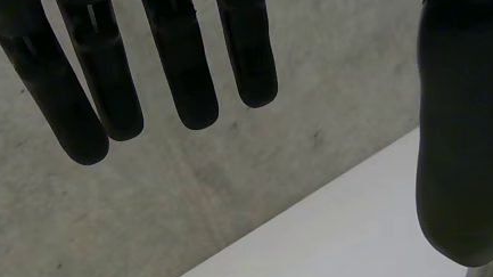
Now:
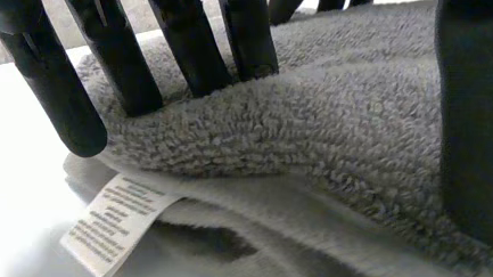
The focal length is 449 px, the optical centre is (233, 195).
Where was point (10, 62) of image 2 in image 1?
[230, 243]
